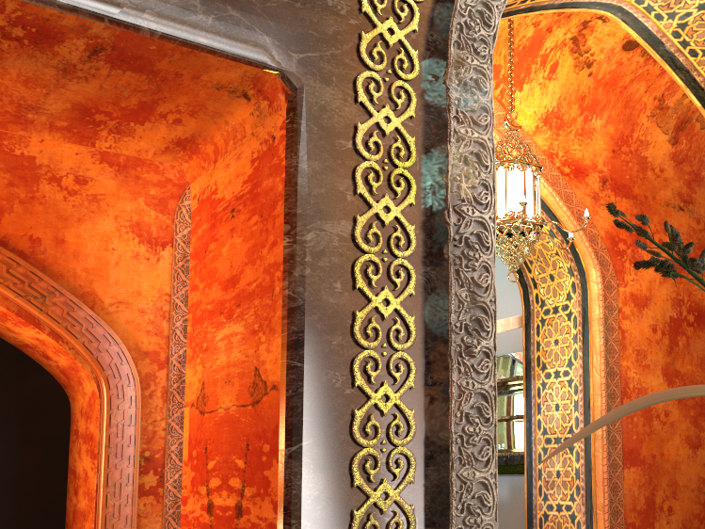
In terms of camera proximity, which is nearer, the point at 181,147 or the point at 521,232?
the point at 181,147

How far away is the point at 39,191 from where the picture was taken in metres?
5.78

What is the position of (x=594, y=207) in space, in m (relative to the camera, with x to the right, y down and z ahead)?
(2.37, -0.61, 7.96)

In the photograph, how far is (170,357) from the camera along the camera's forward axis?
5.88m

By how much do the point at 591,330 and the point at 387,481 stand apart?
208 inches

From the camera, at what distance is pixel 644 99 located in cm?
802

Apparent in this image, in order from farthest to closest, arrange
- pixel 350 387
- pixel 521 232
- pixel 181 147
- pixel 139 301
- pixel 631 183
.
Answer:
pixel 631 183
pixel 521 232
pixel 139 301
pixel 181 147
pixel 350 387

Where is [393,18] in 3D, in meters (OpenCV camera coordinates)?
(0.15, -0.93, 3.26)

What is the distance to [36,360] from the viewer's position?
6286mm

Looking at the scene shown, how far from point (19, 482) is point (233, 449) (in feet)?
11.6

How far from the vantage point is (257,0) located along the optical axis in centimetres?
301

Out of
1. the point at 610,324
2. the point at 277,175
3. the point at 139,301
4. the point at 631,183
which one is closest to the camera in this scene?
the point at 277,175

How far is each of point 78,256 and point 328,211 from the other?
3.24 m

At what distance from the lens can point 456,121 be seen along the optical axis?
3.18 m

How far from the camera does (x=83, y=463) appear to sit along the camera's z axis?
584 centimetres

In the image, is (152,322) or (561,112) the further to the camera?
(561,112)

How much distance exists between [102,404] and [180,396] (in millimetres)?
454

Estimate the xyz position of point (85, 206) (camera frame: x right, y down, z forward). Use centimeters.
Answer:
(-163, -34, 587)

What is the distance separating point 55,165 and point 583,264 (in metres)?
4.51

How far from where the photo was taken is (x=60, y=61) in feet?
10.0

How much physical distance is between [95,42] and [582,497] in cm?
617

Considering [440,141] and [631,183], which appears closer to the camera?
[440,141]

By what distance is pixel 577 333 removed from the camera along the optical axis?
7849mm
